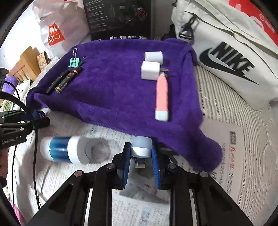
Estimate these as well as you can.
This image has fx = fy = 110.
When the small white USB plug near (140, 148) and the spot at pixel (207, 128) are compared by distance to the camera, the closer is the small white USB plug near (140, 148).
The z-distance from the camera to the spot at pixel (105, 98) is 16.1 cm.
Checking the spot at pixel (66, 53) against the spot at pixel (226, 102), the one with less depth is the spot at pixel (226, 102).
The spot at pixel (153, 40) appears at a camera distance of 19.9 cm.
